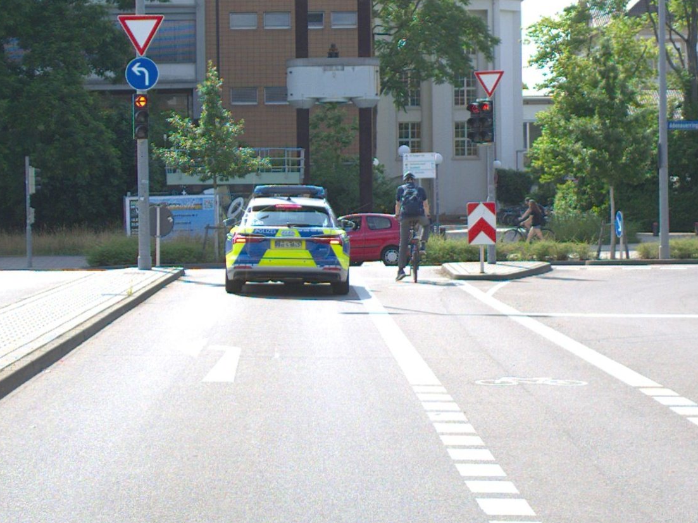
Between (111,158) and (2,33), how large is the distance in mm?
6296

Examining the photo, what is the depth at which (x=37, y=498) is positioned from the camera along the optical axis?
10.9 metres

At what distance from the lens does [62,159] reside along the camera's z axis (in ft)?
256

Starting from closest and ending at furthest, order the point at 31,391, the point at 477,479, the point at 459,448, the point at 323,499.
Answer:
the point at 323,499
the point at 477,479
the point at 459,448
the point at 31,391

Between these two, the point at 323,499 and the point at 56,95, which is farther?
the point at 56,95

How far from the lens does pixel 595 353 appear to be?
21.1m

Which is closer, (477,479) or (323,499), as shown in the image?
(323,499)

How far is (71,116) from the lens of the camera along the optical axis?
77545 mm

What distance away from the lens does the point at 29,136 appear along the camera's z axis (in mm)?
77545

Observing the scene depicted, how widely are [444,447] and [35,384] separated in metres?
4.33

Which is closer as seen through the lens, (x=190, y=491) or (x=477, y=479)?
(x=190, y=491)

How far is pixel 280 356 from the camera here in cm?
2029

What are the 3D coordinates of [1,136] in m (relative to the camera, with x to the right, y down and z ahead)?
(-12.24, -4.39, 76.15)

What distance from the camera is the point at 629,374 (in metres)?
18.7

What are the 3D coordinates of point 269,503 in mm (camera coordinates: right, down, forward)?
(-400, 1201, 10862)

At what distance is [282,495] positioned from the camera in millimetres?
11141

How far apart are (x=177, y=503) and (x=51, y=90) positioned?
6799 centimetres

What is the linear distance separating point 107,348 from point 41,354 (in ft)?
8.02

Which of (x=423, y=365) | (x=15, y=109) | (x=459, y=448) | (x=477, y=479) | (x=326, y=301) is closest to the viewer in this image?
(x=477, y=479)

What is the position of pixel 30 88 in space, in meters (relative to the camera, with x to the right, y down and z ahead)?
(-11.54, -6.22, 78.15)

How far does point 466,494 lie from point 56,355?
25.2 ft

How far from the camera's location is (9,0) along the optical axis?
76.2 metres

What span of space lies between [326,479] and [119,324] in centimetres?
1181
